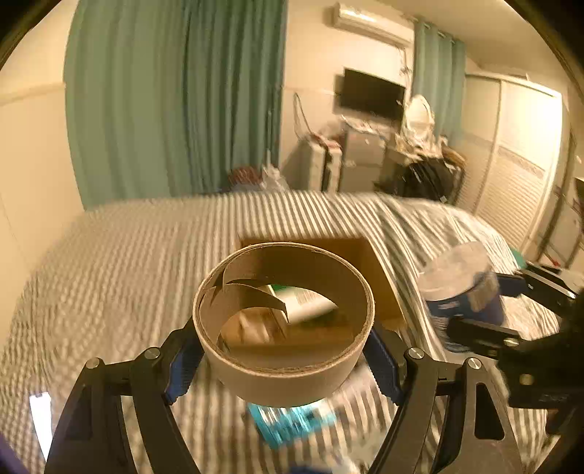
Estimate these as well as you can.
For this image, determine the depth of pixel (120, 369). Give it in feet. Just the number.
0.2
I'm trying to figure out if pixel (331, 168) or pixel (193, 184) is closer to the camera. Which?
pixel (331, 168)
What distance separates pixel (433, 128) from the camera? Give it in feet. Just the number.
6.1
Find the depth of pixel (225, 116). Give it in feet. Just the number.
6.1
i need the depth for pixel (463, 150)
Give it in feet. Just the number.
6.1
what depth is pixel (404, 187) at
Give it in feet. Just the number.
4.2
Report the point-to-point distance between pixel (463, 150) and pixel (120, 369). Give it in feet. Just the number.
10.2
